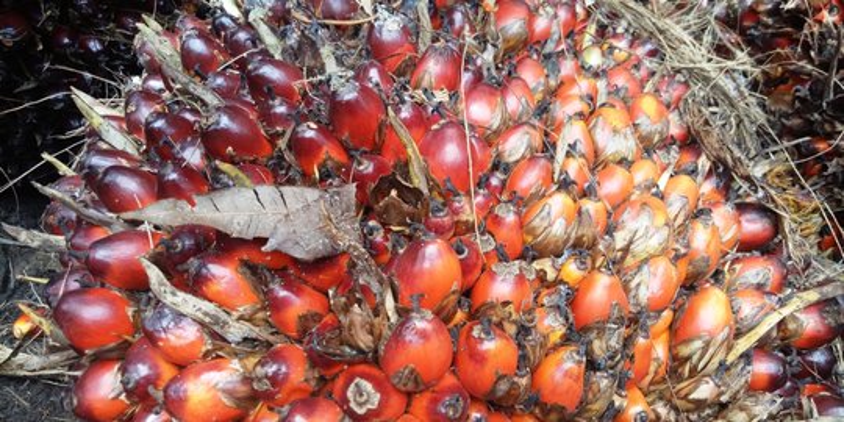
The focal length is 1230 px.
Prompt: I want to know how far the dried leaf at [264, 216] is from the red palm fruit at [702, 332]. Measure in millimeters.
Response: 203

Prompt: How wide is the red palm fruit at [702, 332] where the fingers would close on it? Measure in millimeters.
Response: 26

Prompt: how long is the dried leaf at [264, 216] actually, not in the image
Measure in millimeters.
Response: 95

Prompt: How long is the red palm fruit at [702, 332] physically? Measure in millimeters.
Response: 42

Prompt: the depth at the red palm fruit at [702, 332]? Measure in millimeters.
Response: 552

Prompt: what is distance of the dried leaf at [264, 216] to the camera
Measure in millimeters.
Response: 506

